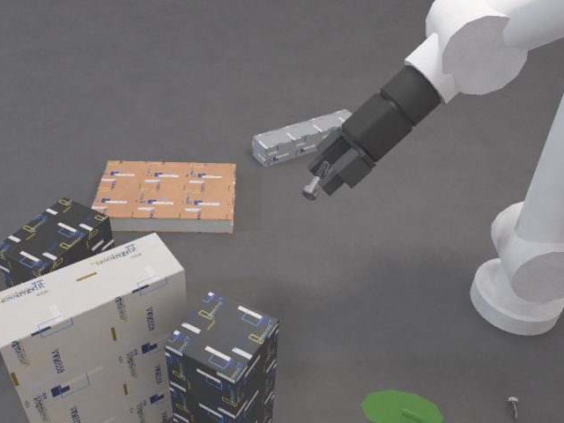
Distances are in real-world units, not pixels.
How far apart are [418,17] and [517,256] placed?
1.086 metres

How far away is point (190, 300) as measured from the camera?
781 mm

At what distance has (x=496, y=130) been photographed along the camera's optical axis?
116.1cm

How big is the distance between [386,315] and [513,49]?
1.200 feet

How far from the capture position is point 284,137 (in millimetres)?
1029

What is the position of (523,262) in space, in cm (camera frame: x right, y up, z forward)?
(28.5, -6.0, 69.2)

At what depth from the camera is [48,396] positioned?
512 mm

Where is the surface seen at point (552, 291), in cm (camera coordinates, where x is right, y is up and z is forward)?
(33.2, -9.8, 72.0)

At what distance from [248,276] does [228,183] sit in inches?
7.21

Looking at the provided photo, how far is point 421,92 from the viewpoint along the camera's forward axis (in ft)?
2.058

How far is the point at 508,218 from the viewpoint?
29.46 inches

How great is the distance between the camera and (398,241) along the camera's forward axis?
894 mm

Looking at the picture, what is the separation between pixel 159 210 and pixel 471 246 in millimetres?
477

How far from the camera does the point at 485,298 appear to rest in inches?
30.22

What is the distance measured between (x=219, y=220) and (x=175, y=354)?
1.316 feet

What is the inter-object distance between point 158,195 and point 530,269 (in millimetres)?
539

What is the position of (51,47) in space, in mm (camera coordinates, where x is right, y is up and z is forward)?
(-535, 382, 1355)

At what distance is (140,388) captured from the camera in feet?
1.919
